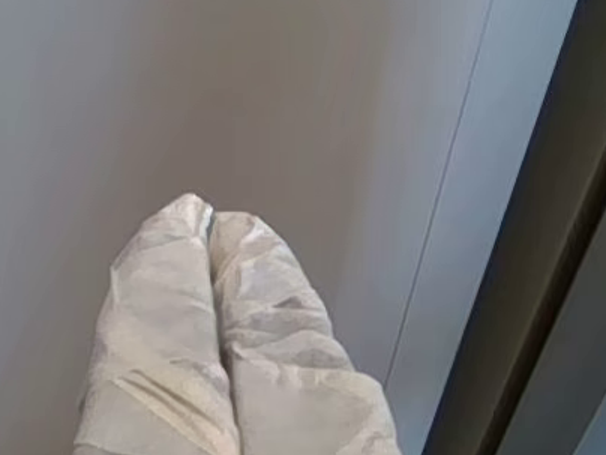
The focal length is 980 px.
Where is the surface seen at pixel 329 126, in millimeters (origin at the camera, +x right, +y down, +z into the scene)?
(9, -46, 462)

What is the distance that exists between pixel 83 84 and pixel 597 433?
1.642ft

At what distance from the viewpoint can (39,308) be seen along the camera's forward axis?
404 mm

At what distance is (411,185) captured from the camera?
0.544m

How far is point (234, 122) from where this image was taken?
41.6 centimetres

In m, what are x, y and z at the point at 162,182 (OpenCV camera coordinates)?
(-0.060, -0.019, 0.408)

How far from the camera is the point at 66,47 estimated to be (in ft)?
1.093

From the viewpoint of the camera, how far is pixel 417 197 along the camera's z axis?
0.556m

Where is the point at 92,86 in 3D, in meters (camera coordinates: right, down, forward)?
(-0.077, -0.052, 0.351)

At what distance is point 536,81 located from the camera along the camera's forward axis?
56.4cm

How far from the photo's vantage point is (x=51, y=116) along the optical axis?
13.65 inches

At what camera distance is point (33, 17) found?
1.043 ft

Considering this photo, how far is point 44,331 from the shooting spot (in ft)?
1.361

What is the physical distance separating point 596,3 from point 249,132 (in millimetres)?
242

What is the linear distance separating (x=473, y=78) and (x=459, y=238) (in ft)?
0.425
